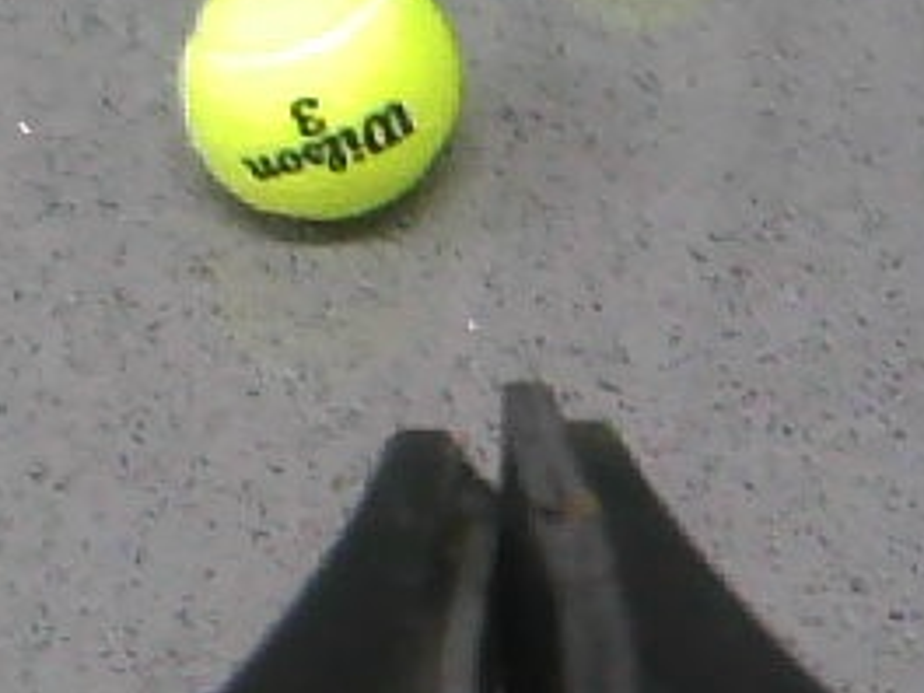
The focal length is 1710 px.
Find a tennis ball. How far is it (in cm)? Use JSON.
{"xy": [323, 78], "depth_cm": 39.4}
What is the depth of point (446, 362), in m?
0.405
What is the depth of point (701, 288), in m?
0.425
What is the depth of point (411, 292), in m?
0.420
